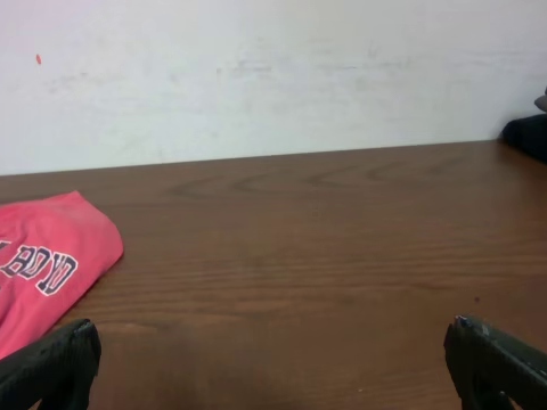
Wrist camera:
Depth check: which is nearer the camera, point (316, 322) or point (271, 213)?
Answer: Point (316, 322).
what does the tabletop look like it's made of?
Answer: Dark brown wood, or a wood-look finish.
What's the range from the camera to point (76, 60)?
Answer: About 51 cm.
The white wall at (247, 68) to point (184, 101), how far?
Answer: About 11 cm.
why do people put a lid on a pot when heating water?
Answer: It traps heat so the water boils faster.
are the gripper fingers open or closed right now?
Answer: The gripper fingers are spread wide open.
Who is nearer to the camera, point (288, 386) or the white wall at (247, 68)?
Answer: Point (288, 386).
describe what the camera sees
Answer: A mostly bare brown wood-grain table against a pale wall, with pinkish-red lettered fabric at the left, something black at the far right edge, and two dark gripper fingers in the lower corners.
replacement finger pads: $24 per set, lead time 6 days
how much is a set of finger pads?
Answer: $24 per set
